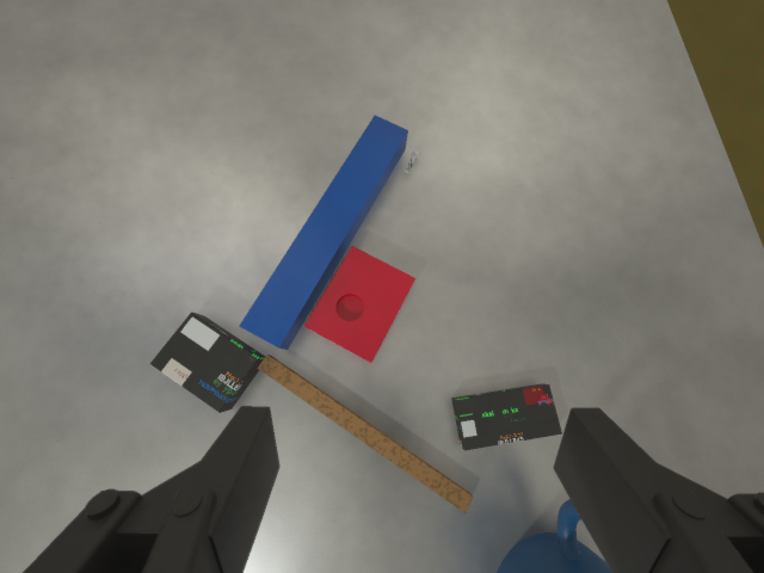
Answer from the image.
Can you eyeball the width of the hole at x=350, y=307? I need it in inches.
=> 0.8
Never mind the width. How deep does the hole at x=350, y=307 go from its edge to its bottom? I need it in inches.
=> 0.2
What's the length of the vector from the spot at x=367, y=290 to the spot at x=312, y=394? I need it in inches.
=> 3.2
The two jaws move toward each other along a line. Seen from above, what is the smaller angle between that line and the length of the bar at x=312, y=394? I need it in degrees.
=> 32
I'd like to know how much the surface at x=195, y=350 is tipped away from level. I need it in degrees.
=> 0
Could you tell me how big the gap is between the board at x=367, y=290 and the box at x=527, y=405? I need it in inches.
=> 2.4
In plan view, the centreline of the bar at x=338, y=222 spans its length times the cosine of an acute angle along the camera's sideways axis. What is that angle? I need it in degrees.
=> 63
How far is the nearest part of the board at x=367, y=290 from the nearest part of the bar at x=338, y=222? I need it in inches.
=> 0.2
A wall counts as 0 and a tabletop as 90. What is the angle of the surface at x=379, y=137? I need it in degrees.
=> 90
